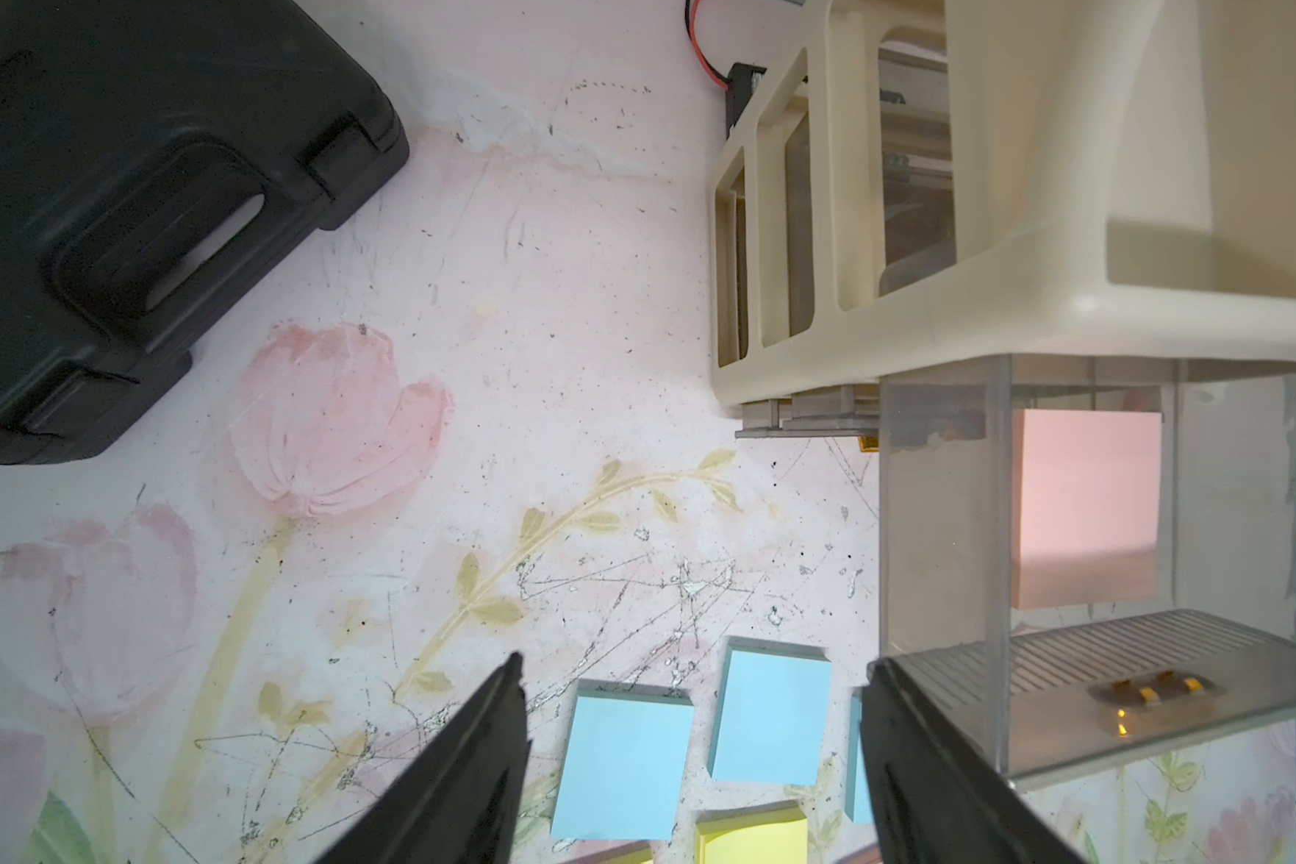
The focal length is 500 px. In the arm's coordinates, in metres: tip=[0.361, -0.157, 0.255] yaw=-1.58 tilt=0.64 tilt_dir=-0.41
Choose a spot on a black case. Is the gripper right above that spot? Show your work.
Black case: pixel (184, 99)
Going straight down, the gripper lands at: (595, 538)
Error right in the image ≈ -0.192 m
Error up in the image ≈ 0.197 m
Image right, in the arm's axes = (cos(yaw), sin(yaw)) = (cos(-1.58), sin(-1.58)) = (-0.009, -1.000)
Image up, in the arm's axes = (-sin(yaw), cos(yaw)) = (1.000, -0.009)
Move = error right * image right + error up * image up = -0.192 * (-0.009, -1.000) + 0.197 * (1.000, -0.009) = (0.199, 0.190) m
New position = tip + move = (0.361, -0.157) + (0.199, 0.190) = (0.560, 0.033) m
Length of the move = sqrt(0.199^2 + 0.190^2) = 0.275 m
Lined up (within 0.02 m)? 0.275 >= 0.02, so no
